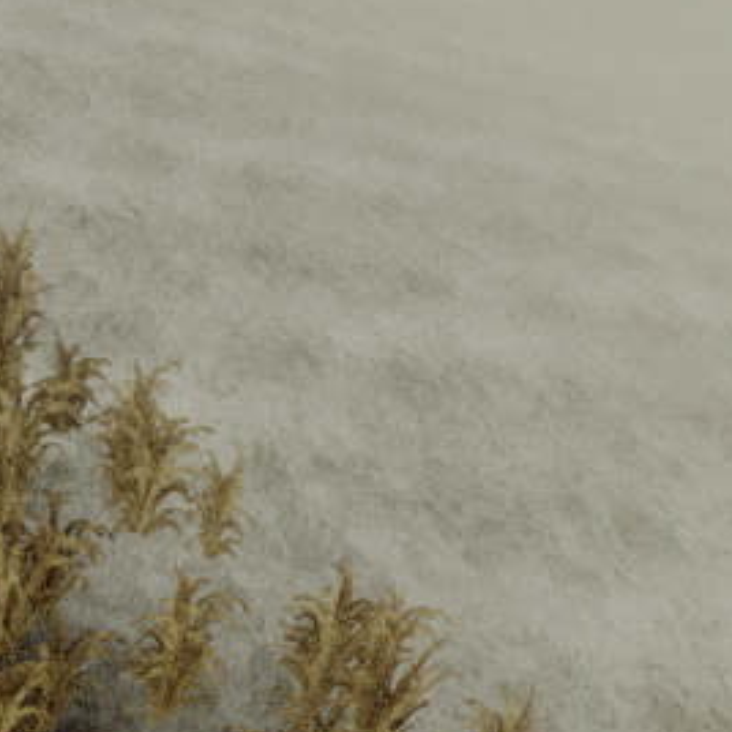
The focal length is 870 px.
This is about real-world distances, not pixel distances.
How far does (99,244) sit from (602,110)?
15435 millimetres

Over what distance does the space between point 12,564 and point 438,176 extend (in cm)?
1197

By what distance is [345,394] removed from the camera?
11.6 meters

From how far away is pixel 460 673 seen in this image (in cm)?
911

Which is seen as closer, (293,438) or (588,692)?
(588,692)

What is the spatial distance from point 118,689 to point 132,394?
8.50 feet

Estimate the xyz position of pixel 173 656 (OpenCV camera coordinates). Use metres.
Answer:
(-1.46, 2.18, 7.23)

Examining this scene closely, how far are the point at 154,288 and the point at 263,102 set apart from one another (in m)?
6.72

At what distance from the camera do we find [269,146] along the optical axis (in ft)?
52.3

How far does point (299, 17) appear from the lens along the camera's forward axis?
851 inches

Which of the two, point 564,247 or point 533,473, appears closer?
point 533,473

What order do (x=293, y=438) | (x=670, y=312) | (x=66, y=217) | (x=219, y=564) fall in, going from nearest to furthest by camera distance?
(x=219, y=564), (x=293, y=438), (x=66, y=217), (x=670, y=312)

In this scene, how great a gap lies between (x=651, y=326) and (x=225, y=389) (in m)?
7.80

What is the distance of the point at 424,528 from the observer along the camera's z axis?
33.9 feet

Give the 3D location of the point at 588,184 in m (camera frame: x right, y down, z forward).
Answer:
(4.94, -4.07, 18.68)

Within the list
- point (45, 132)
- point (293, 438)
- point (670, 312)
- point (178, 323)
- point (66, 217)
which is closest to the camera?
point (293, 438)

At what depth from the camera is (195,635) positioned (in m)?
7.27

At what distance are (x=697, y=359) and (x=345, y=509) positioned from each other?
7503mm

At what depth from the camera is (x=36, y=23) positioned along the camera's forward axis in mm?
17093

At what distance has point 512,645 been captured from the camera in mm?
9494

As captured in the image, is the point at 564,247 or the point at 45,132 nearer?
the point at 45,132

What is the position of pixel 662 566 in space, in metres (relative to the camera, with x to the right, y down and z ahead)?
(3.65, 2.38, 10.91)

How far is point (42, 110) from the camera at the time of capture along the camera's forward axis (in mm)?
14714
